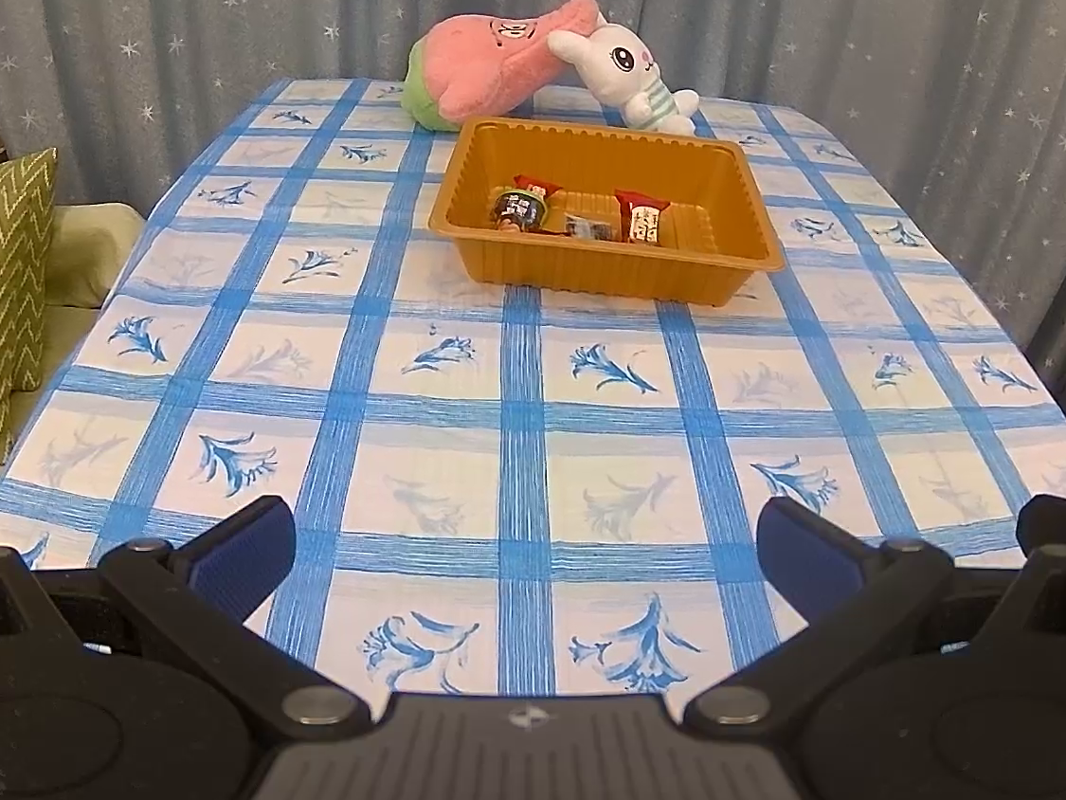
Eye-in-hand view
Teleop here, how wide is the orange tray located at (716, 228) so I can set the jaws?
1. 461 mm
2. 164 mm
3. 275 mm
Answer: 3.
